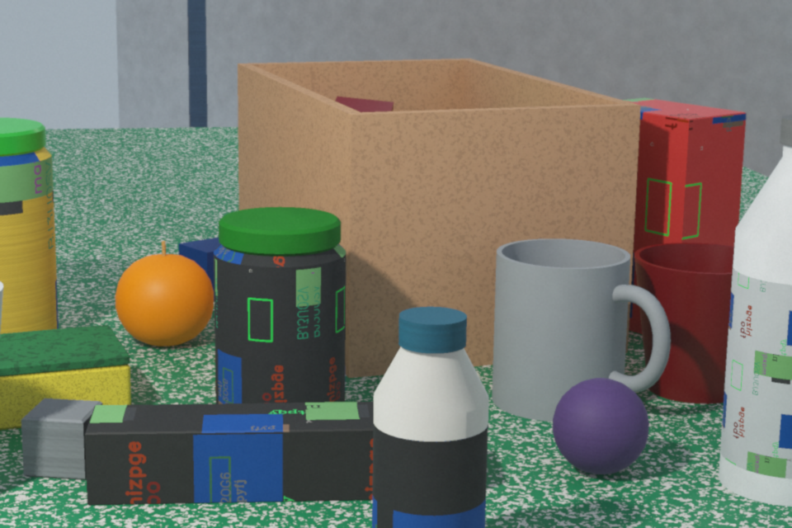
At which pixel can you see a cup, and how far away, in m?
(689, 316), 0.919 m

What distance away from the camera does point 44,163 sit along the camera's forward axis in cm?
99.3

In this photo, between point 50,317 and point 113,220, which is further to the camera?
point 113,220

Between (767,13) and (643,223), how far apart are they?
3.65 meters

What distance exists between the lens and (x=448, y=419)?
0.66 m

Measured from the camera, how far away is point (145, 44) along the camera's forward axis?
249.90 inches

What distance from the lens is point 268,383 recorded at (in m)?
0.87

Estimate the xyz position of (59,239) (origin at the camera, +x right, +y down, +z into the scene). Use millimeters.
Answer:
(-299, -22, 1355)

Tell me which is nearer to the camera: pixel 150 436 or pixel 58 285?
pixel 150 436

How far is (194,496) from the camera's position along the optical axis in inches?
30.39

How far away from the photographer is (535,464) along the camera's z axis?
0.83m

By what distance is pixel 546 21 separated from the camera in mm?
5034

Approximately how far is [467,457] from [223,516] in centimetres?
15.5

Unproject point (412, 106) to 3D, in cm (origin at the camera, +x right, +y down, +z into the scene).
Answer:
(1.4, -13.0, 126.2)

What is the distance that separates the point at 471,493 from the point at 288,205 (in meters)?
0.46

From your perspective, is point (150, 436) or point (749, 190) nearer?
point (150, 436)

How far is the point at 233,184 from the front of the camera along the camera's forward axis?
5.334 feet

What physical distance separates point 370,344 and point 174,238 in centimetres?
43.7

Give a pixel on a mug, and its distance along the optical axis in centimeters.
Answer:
(566, 322), 88.8 centimeters
